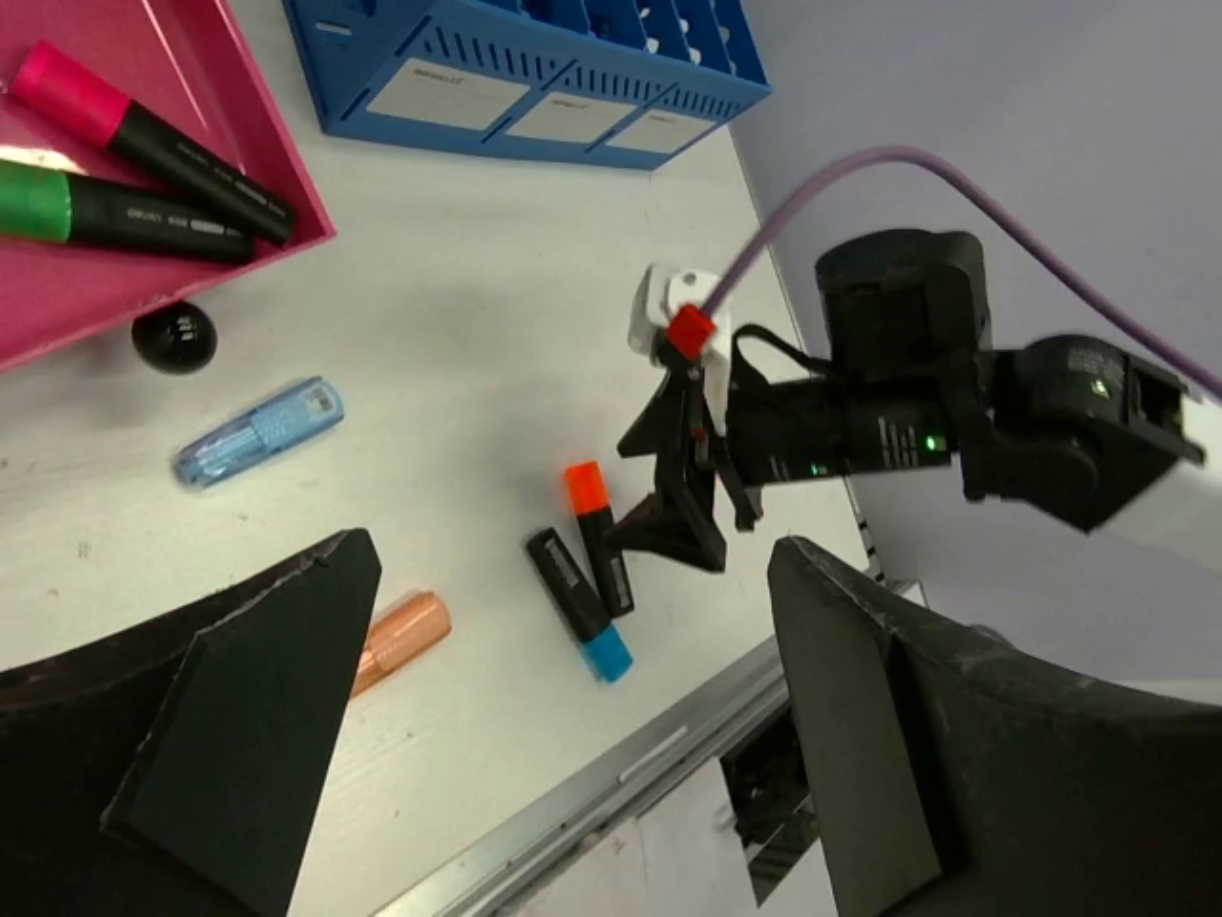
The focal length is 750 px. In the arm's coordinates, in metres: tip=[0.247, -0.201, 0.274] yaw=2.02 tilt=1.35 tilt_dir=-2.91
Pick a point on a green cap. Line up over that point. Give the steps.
Green cap: at (35, 201)
Spot straight below the gripper: (172, 659)
Gap right in the picture ≈ -0.096 m
Gap up in the picture ≈ 0.145 m
Picture right, in the arm's axes = (cos(yaw), sin(yaw)) = (cos(2.02), sin(2.02)) = (-0.434, 0.901)
Picture up, in the arm's axes = (-sin(yaw), cos(yaw)) = (-0.901, -0.434)
Move = gap right · picture right + gap up · picture up = -0.096 · (-0.434, 0.901) + 0.145 · (-0.901, -0.434) = (-0.089, -0.149) m
Target = tip + move = (0.247, -0.201) + (-0.089, -0.149) = (0.158, -0.350) m
Length of the move = √((-0.089)² + (-0.149)²) = 0.174 m
Lined up before moving (within 0.02 m)? 0.174 ≥ 0.02, so no
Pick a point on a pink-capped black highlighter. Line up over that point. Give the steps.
Pink-capped black highlighter: at (52, 85)
Spot straight below the gripper: (172, 659)
Gap right in the picture ≈ -0.103 m
Gap up in the picture ≈ 0.187 m
Picture right, in the arm's axes = (cos(yaw), sin(yaw)) = (cos(2.02), sin(2.02)) = (-0.434, 0.901)
Picture up, in the arm's axes = (-sin(yaw), cos(yaw)) = (-0.901, -0.434)
Move = gap right · picture right + gap up · picture up = -0.103 · (-0.434, 0.901) + 0.187 · (-0.901, -0.434) = (-0.124, -0.174) m
Target = tip + move = (0.247, -0.201) + (-0.124, -0.174) = (0.123, -0.375) m
Length of the move = √((-0.124)² + (-0.174)²) = 0.214 m
Lined up before moving (within 0.02 m)? 0.214 ≥ 0.02, so no
